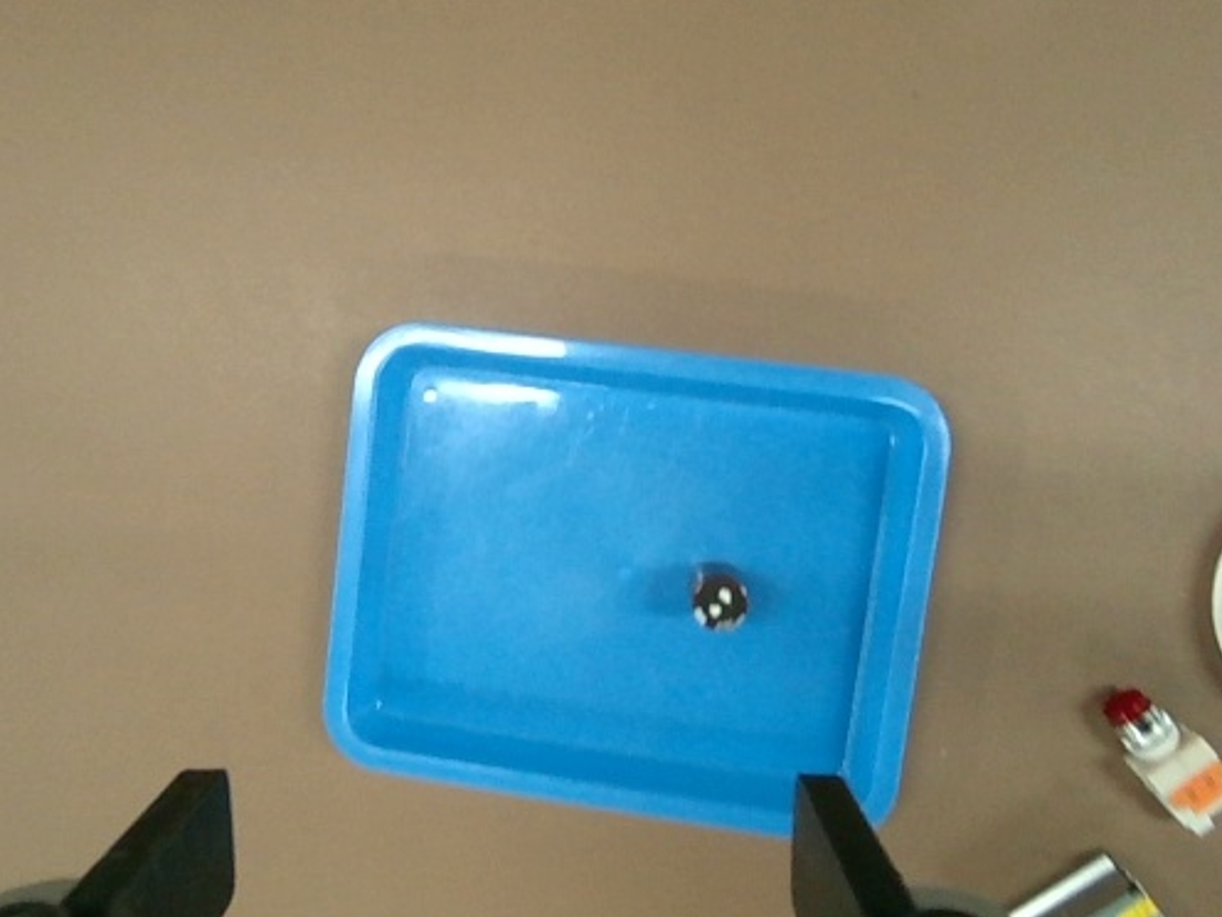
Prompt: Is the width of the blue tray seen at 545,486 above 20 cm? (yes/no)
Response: Yes.

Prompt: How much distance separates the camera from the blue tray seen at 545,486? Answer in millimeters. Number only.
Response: 572

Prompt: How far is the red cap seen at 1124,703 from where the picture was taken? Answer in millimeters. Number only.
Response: 531

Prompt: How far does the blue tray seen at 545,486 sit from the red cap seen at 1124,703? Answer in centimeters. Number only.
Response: 35.0

